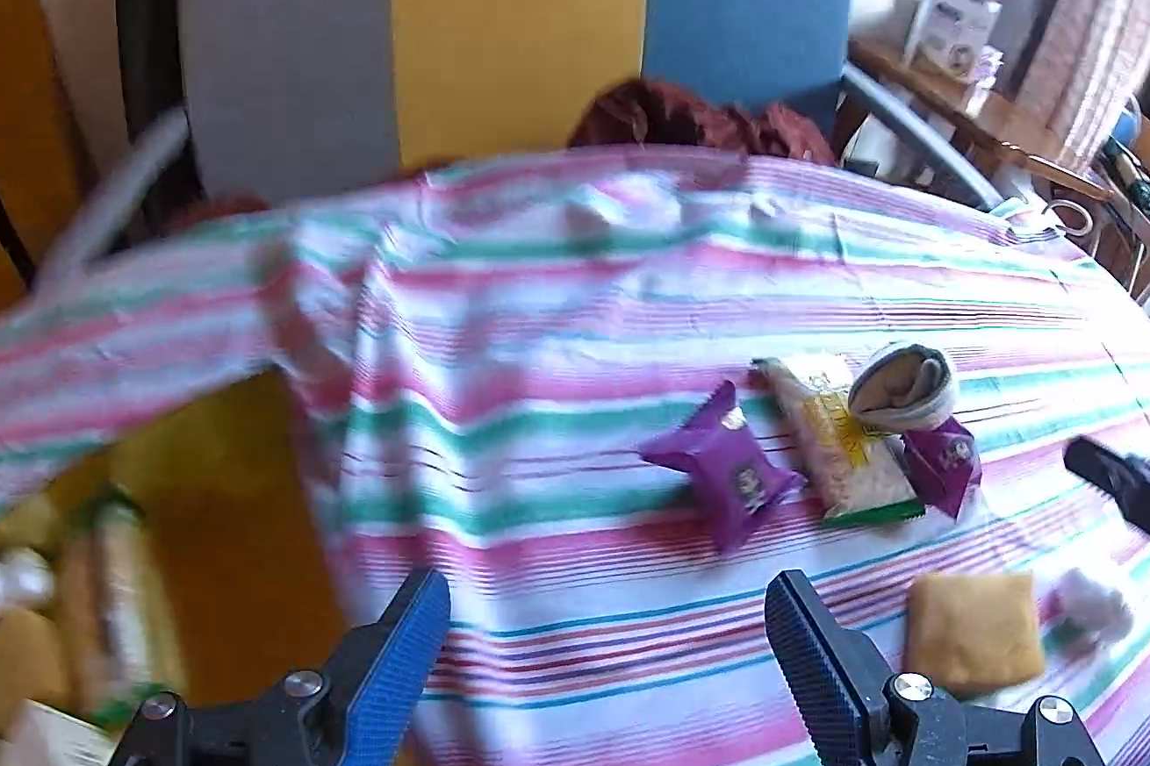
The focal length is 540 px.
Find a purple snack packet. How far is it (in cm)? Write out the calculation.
Location: (714, 447)
Edges: (687, 420), (763, 518)
Span in the image = √((763 - 687)² + (518 - 420)²) = 124 px
True span ≈ 5.5 cm
Depth = focal length · true span / span in the image = 540 · 5.5 / 124 = 24.0 cm
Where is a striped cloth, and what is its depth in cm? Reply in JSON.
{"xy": [479, 336], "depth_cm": 29.3}
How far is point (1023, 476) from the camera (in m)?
0.278
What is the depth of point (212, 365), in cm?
26.8
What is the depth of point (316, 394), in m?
0.254
